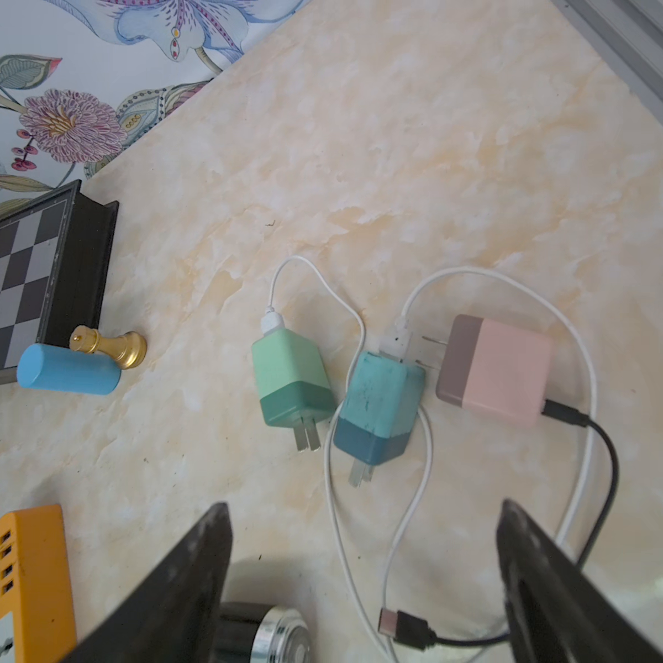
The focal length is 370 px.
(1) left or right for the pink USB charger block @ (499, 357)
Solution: That's right.
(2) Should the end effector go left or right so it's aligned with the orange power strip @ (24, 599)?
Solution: I'm going with left.
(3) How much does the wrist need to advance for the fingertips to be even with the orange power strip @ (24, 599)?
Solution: Looks like 77 millimeters.
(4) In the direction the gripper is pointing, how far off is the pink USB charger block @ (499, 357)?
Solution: 83 millimeters.
